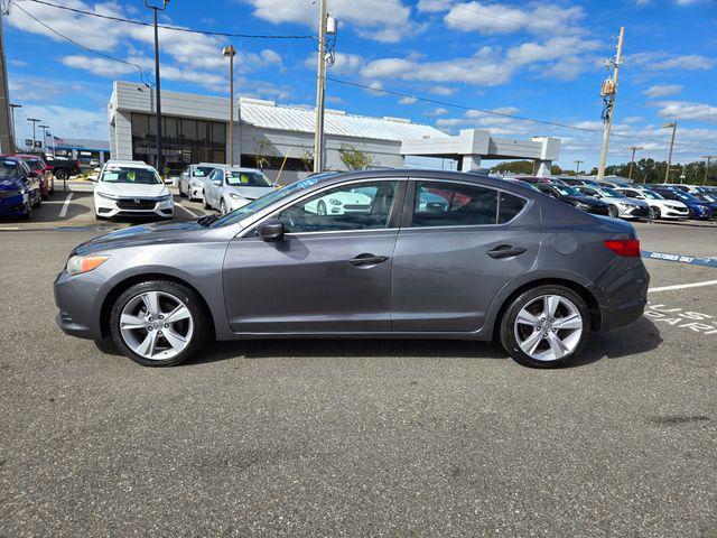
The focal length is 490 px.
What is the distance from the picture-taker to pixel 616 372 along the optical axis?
4.00 meters

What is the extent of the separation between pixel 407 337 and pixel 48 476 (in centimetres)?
247

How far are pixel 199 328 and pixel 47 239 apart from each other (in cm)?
808

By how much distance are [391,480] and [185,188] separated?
21.1m

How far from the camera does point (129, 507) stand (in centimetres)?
226

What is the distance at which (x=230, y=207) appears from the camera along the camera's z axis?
43.8 ft

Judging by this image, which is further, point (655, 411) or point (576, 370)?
point (576, 370)

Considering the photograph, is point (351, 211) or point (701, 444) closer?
point (701, 444)

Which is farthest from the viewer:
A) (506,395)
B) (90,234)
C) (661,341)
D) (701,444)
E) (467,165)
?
(467,165)

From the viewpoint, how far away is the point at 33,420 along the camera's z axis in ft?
9.72

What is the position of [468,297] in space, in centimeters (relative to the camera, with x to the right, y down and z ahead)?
(86, 22, 384)

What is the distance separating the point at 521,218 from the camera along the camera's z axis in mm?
3953

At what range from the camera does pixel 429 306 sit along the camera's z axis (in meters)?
3.82

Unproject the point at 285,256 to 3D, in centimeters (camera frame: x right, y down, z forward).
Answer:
(-55, -10, 368)

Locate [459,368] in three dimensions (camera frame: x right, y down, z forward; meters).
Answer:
(0.81, 0.80, 3.97)

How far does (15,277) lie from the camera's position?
6523 millimetres

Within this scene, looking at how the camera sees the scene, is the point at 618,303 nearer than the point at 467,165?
Yes

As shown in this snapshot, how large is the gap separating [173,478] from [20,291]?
4.58m

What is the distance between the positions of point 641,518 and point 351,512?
1.34m

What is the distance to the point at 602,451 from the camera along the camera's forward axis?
2.84 meters

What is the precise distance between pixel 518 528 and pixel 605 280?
7.88 ft

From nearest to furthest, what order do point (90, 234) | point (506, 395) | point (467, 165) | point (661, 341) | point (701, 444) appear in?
point (701, 444), point (506, 395), point (661, 341), point (90, 234), point (467, 165)

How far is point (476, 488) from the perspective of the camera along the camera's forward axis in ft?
8.13
